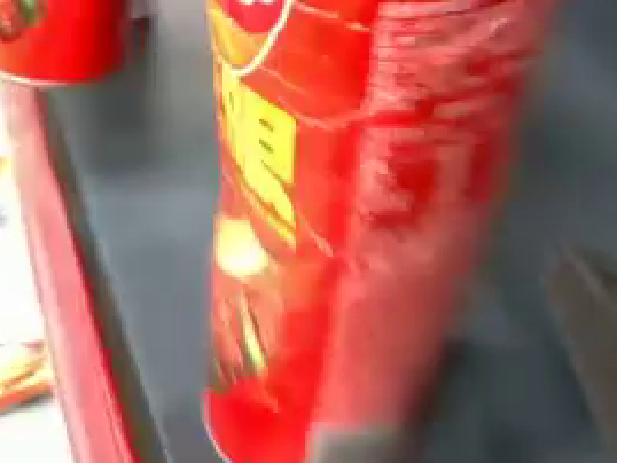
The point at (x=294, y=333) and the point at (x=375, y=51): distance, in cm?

The distance is about 7.8 cm.

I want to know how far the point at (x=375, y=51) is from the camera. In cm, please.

I'd say 13.3 cm.

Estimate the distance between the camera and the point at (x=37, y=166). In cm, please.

I'd estimate 33.3 cm.

